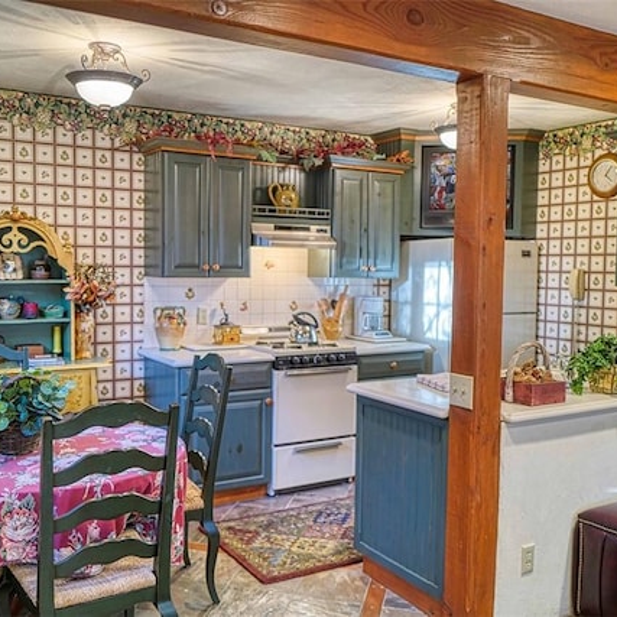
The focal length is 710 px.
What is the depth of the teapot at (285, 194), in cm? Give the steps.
Edges: (268, 196), (299, 196)
Real size ≈ 22.8 cm
Size in pixels = 299 − 268 = 31 px
Depth = focal length × real size / size in pixels = 710 × 22.8 / 31 = 522.2 cm
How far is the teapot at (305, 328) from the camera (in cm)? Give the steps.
Edges: (303, 311), (303, 343)
Real size ≈ 23.1 cm
Size in pixels = 343 − 311 = 32 px
Depth = focal length × real size / size in pixels = 710 × 23.1 / 32 = 512.5 cm
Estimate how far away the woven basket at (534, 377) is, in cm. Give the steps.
Edges: (534, 340), (534, 406)
Real size ≈ 27.4 cm
Size in pixels = 406 − 340 = 66 px
Depth = focal length × real size / size in pixels = 710 × 27.4 / 66 = 294.8 cm
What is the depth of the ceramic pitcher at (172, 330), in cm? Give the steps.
Edges: (170, 306), (170, 350)
Real size ≈ 29.6 cm
Size in pixels = 350 − 306 = 44 px
Depth = focal length × real size / size in pixels = 710 × 29.6 / 44 = 477.6 cm
